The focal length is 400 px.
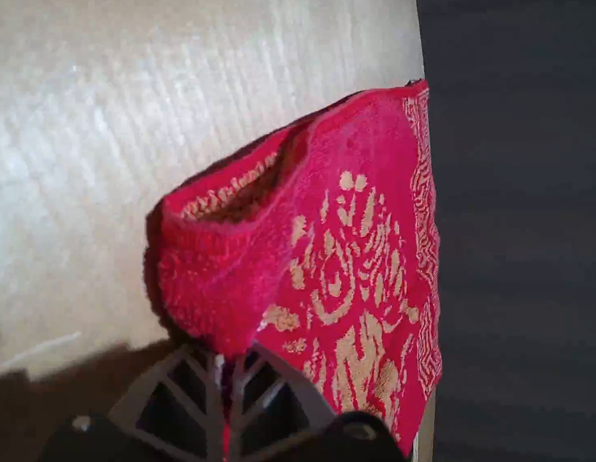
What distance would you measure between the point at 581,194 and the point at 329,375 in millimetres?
928

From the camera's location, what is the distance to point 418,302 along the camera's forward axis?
327 mm

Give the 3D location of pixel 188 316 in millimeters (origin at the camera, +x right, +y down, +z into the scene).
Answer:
(-28, 23, 103)

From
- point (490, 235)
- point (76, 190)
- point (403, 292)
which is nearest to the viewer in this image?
point (76, 190)

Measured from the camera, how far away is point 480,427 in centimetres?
117.8

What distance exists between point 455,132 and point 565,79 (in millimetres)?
251

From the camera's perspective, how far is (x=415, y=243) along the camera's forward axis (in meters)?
0.316

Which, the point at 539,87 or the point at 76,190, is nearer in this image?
the point at 76,190

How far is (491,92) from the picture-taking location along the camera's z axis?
2.856ft

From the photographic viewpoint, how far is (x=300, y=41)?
168mm

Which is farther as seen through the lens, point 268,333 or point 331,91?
point 331,91

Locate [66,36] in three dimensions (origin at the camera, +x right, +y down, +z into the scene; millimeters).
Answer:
(-48, -41, 74)

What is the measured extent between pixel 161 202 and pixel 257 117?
0.183 ft

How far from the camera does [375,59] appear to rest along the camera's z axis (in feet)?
0.862

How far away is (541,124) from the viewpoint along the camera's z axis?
2.798 ft

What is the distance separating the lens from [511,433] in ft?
3.736

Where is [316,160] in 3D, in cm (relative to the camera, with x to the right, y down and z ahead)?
(0.9, -2.9, 16.6)

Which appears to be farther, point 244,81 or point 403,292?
point 403,292

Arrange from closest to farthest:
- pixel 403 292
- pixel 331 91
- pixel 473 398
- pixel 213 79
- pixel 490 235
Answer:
pixel 213 79, pixel 331 91, pixel 403 292, pixel 490 235, pixel 473 398

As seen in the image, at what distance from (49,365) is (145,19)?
0.085 meters

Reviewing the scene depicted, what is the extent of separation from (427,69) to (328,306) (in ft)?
2.844

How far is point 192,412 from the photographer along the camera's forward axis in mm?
87

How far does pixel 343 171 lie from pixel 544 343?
1065 millimetres
